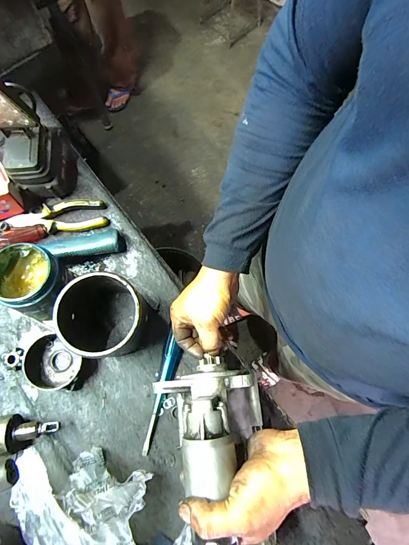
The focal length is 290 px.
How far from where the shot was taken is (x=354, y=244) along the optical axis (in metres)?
0.216

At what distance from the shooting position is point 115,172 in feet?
4.755

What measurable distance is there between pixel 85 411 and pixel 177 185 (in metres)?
1.213

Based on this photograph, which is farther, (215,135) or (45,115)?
(215,135)

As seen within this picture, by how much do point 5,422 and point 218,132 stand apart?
4.991 ft

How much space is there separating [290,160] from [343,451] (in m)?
0.300

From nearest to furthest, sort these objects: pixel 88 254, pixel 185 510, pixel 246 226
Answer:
pixel 185 510, pixel 246 226, pixel 88 254

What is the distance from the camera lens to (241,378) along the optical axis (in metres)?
0.327

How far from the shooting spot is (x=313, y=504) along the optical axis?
26.0 centimetres

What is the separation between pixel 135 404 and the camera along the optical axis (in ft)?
1.465

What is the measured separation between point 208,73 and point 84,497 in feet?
6.087

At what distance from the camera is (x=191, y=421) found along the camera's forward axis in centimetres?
29.9

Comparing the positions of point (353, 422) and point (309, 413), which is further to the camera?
point (309, 413)

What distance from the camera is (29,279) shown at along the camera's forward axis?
44.2 cm

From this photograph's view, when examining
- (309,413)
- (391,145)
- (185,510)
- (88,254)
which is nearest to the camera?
(391,145)

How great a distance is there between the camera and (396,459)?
0.818 ft

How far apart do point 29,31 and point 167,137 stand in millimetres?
1053

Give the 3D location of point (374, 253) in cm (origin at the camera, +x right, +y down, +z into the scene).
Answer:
(11.6, -1.3, 20.4)

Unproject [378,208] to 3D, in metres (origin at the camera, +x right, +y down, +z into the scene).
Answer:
(0.113, -0.042, 0.195)

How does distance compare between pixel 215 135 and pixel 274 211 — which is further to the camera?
pixel 215 135

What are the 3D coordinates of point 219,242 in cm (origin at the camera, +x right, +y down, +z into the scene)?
(1.8, -3.8, 36.9)

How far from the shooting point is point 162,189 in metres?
1.456

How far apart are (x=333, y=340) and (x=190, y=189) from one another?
4.238 ft
